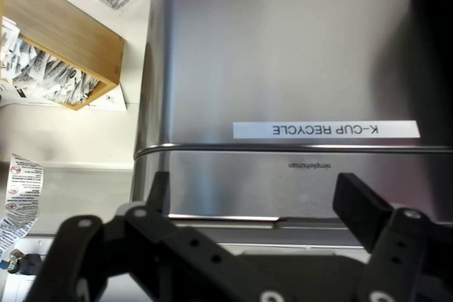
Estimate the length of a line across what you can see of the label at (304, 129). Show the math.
Physical size ≈ 12.0 cm
Endpoints: (233, 130), (418, 129)
Size in the image = √((418 - 233)² + (130 - 129)²) = 185 px
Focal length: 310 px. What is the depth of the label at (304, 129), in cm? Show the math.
Depth = focal length × physical size / size in the image = 310 × 12.0 / 185 = 20.1 cm
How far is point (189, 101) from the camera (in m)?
0.22
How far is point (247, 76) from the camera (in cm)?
22.1
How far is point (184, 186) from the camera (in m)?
0.20
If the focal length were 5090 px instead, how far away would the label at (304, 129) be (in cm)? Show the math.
Depth = focal length × physical size / size in the image = 5090 × 12.0 / 185 = 330.2 cm
